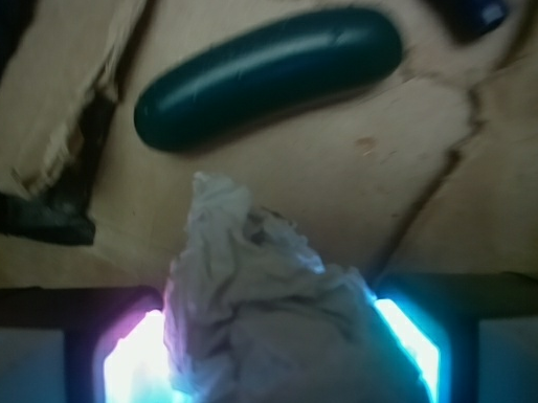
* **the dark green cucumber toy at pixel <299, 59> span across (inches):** 0.8
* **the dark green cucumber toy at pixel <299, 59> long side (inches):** 2.8
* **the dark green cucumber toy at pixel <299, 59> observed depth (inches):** 3.3
